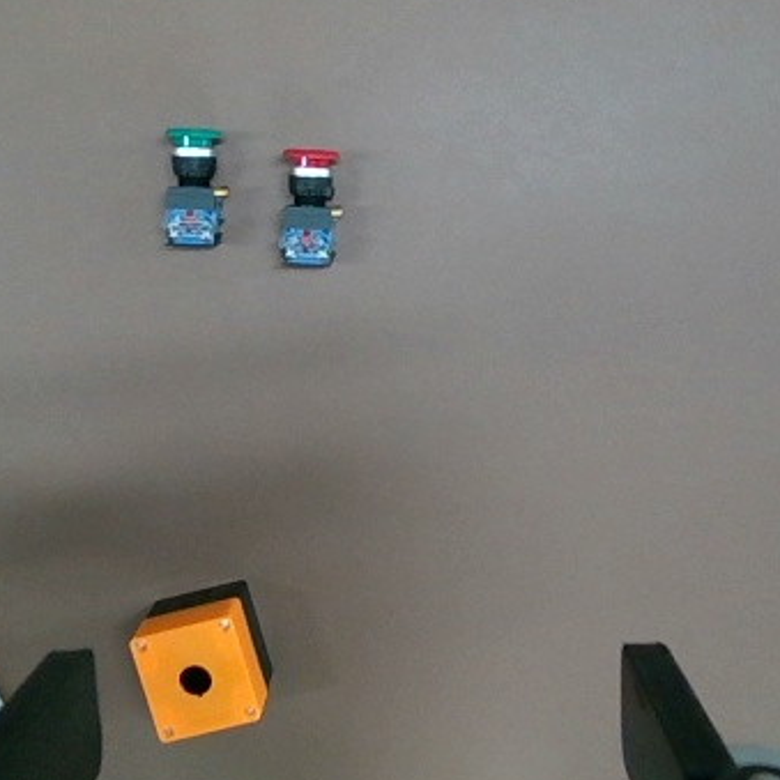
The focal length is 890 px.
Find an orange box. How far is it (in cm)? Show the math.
Location: (201, 661)
Edge pixels: (140, 678), (262, 647)
Size in the image = sqrt((262 - 140)^2 + (678 - 647)^2) = 126 px
True size ≈ 8.4 cm
Distance from the camera = focal length * true size / size in the image = 890 * 8.4 / 126 = 59.3 cm
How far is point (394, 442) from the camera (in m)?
0.65
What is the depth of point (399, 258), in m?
0.63
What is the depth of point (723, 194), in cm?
62.9
